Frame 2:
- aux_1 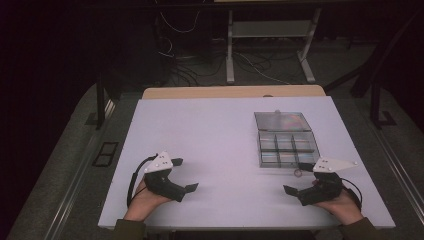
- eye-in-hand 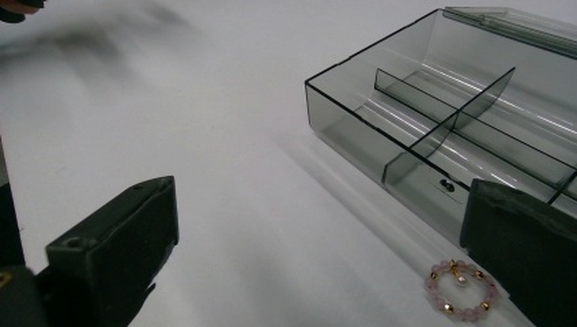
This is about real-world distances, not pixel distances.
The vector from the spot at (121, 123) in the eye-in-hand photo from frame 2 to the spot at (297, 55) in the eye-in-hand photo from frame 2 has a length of 6 inches.
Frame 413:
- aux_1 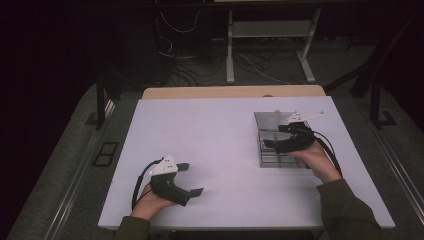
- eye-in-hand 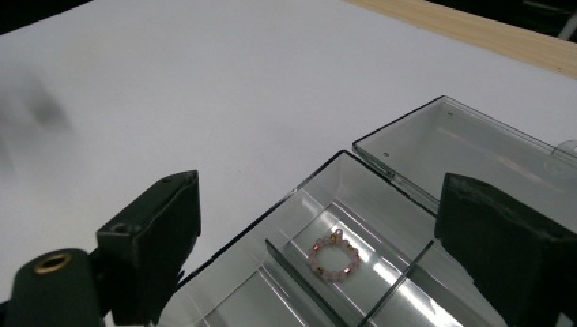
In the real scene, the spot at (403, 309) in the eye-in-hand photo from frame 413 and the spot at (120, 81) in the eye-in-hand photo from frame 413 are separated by 13 inches, point to point.
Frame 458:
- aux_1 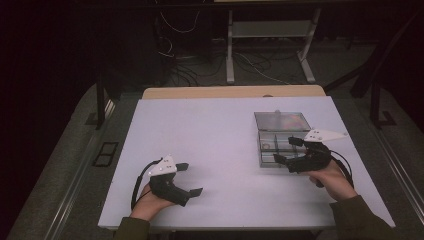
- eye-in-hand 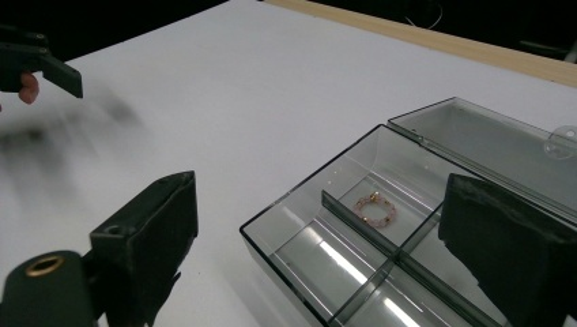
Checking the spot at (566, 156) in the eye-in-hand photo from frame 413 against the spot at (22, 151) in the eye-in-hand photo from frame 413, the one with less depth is the spot at (566, 156) in the eye-in-hand photo from frame 413.
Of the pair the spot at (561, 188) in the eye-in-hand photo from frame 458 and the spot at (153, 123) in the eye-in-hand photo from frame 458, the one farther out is the spot at (153, 123) in the eye-in-hand photo from frame 458.
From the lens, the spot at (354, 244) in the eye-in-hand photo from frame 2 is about 6 inches away.
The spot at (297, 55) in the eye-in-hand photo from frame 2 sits 10 inches from the camera.
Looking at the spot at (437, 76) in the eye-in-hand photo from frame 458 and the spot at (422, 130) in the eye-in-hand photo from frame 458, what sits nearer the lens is the spot at (422, 130) in the eye-in-hand photo from frame 458.
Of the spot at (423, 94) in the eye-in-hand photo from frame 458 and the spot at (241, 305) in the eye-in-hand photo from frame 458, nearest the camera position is the spot at (241, 305) in the eye-in-hand photo from frame 458.
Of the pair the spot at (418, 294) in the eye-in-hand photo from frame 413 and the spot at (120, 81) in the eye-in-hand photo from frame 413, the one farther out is the spot at (120, 81) in the eye-in-hand photo from frame 413.
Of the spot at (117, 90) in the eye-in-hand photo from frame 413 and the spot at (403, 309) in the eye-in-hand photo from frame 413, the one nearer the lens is the spot at (403, 309) in the eye-in-hand photo from frame 413.
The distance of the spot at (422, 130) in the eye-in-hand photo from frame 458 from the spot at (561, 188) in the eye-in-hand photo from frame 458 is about 4 inches.
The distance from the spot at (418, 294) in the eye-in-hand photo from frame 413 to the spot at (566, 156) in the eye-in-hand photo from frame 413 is 6 inches.
